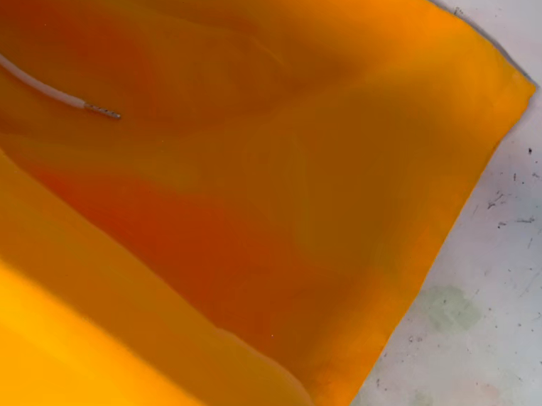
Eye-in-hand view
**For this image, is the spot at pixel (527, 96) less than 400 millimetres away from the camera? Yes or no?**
yes

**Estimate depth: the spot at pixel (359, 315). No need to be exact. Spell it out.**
two hundred ninety-one millimetres

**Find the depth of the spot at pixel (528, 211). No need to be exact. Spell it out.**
three hundred millimetres

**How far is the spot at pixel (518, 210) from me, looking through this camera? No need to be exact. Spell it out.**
three hundred millimetres

